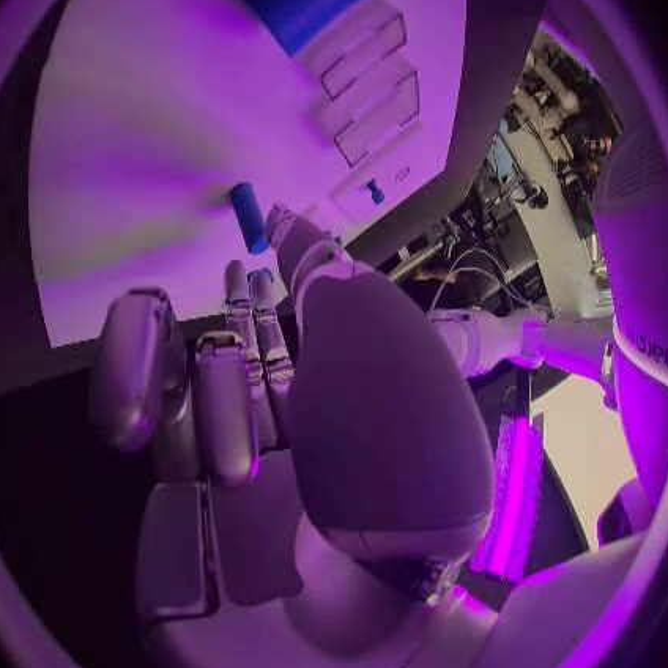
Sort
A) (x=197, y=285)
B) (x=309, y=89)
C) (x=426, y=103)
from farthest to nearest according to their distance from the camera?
(x=197, y=285), (x=426, y=103), (x=309, y=89)

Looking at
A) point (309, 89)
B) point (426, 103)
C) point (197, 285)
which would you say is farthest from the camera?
point (197, 285)

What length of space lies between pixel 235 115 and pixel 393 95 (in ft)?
0.325

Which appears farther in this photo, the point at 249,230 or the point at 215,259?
the point at 215,259

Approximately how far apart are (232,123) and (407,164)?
0.208 meters

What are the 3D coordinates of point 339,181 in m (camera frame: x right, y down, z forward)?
(0.007, -0.121, 0.190)

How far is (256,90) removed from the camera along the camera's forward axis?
0.251ft

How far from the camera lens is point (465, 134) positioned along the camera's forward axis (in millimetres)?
215

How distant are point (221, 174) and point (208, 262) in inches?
3.59

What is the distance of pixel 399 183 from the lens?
251mm

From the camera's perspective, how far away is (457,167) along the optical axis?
1.010 feet

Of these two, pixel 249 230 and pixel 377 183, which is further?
pixel 377 183

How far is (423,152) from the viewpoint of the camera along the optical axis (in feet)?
0.688

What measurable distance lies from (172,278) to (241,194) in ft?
0.357

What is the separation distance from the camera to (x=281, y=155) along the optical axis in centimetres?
12.5

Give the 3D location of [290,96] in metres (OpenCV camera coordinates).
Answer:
(-0.023, -0.109, 0.090)

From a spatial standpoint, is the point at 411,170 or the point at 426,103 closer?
the point at 426,103

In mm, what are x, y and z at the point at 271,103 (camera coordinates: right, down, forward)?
(-33, -104, 88)

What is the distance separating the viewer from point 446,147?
0.224 meters

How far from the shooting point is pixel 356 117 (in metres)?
0.109

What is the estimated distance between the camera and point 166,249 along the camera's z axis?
128 millimetres

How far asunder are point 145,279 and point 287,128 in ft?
0.506

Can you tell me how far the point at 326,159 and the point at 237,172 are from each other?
0.077m
